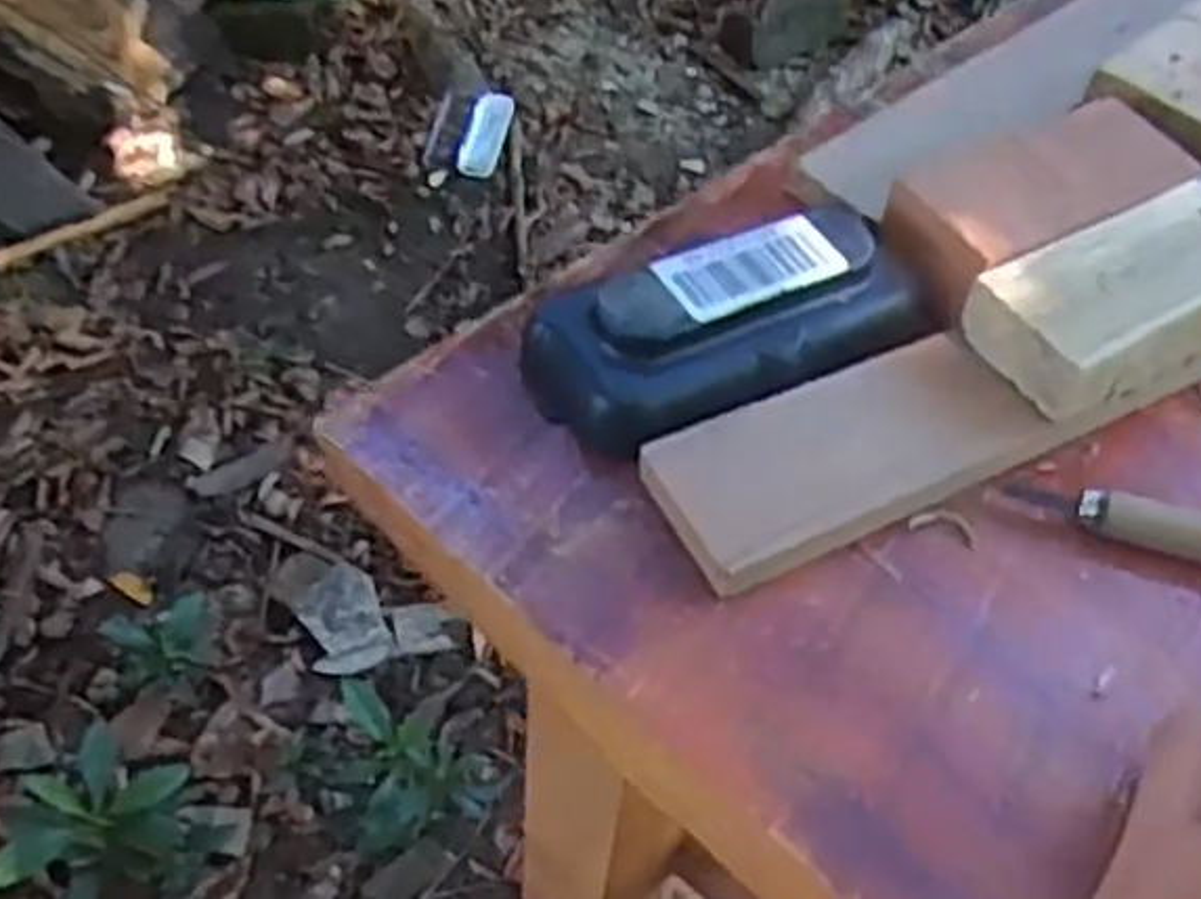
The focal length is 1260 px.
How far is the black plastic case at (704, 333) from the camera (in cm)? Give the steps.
Opposite edges: (535, 403), (892, 255)
Actual span ≈ 10.4 cm
Span in the image = sqrt((892 - 535)^2 + (403 - 255)^2) = 386 px
Depth = focal length * actual span / span in the image = 1260 * 10.4 / 386 = 33.9 cm
